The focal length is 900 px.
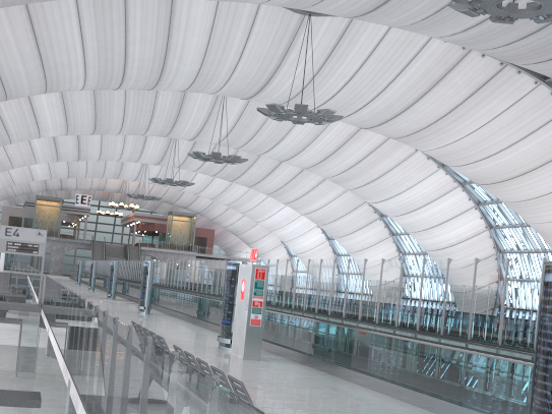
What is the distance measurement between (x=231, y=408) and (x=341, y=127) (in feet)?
203

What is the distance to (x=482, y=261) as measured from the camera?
46.9ft

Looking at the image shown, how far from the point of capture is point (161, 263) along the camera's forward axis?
47023 mm

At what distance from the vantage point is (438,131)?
51241 millimetres

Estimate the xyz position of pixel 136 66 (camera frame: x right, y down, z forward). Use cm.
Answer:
(-703, -703, 4606)

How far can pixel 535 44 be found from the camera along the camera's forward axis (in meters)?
34.6

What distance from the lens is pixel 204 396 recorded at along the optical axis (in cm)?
364

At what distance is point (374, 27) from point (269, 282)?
21.4m

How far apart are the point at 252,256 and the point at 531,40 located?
67.8ft

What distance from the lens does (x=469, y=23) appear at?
34.0 metres

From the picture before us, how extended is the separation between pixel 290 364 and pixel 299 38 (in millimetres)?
30007

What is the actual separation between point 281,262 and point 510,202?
33915 millimetres

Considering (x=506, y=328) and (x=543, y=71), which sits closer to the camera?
(x=506, y=328)

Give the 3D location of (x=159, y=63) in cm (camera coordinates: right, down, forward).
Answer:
(-589, -717, 4598)

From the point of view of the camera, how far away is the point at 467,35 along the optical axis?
35.5 m

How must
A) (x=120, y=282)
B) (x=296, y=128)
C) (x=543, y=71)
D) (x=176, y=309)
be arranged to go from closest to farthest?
(x=176, y=309) → (x=543, y=71) → (x=120, y=282) → (x=296, y=128)

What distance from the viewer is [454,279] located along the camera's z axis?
15102mm

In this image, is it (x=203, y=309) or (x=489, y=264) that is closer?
(x=489, y=264)

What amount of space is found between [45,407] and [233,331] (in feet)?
80.9

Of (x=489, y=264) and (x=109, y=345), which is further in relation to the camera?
(x=489, y=264)

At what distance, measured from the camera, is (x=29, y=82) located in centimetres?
4583

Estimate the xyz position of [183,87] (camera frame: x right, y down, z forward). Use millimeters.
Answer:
(-5104, -6516, 50292)

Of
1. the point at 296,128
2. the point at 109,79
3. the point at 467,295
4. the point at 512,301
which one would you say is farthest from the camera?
the point at 296,128
